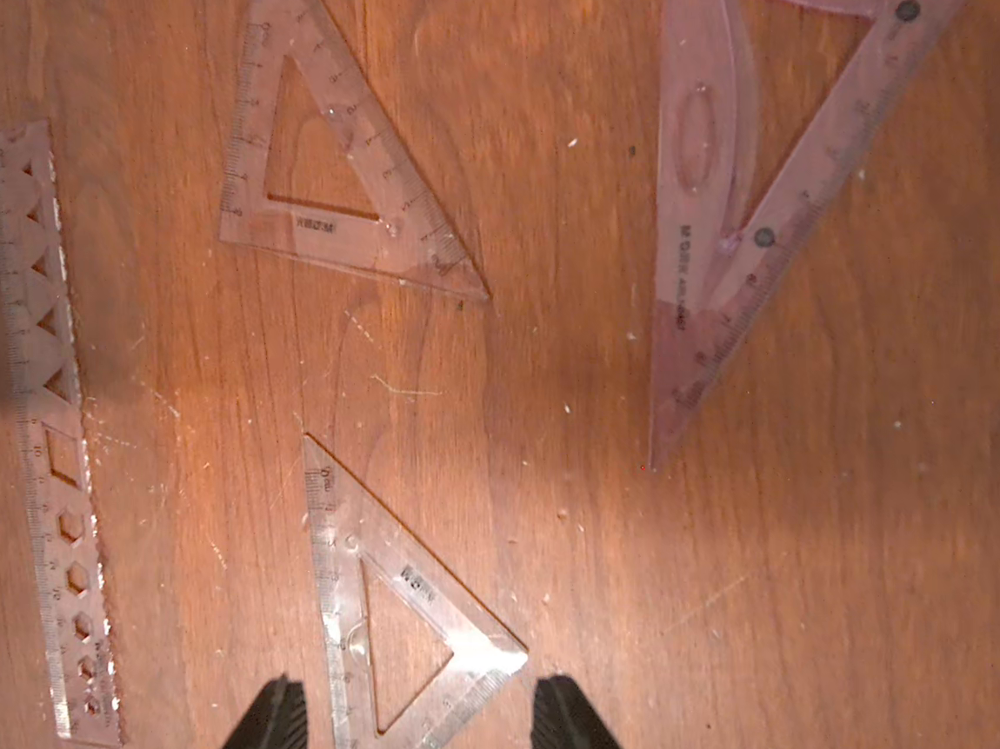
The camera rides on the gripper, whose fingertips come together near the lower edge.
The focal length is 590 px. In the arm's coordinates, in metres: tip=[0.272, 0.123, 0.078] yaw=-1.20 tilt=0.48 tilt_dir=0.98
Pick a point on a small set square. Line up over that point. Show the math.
Small set square: pixel (401, 639)
Where the gripper would land: (503, 565)
Gap right in the image: about -0.030 m
Gap up in the image: about -0.025 m
Image right, in the arm's axes = (cos(yaw), sin(yaw)) = (cos(-1.20), sin(-1.20)) = (0.362, -0.932)
Image up, in the arm's axes = (-sin(yaw), cos(yaw)) = (0.932, 0.362)
Move = gap right * image right + gap up * image up = -0.030 * (0.362, -0.932) + (-0.025) * (0.932, 0.362) = (-0.034, 0.019) m
New position = tip + move = (0.272, 0.123) + (-0.034, 0.019) = (0.238, 0.142) m
Length of the move = sqrt((-0.034)^2 + 0.019^2) = 0.039 m
Lined up already (within 0.02 m)? 0.039 >= 0.02, so no
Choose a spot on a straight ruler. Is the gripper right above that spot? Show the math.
Straight ruler: pixel (53, 429)
Where the gripper would land: (503, 565)
Gap right in the image: about -0.158 m
Gap up in the image: about 0.026 m
Image right, in the arm's axes = (cos(yaw), sin(yaw)) = (cos(-1.20), sin(-1.20)) = (0.362, -0.932)
Image up, in the arm's axes = (-sin(yaw), cos(yaw)) = (0.932, 0.362)
Move = gap right * image right + gap up * image up = -0.158 * (0.362, -0.932) + 0.026 * (0.932, 0.362) = (-0.033, 0.157) m
New position = tip + move = (0.272, 0.123) + (-0.033, 0.157) = (0.239, 0.280) m
Length of the move = sqrt((-0.033)^2 + 0.157^2) = 0.160 m
Lined up (within 0.02 m)? 0.160 >= 0.02, so no
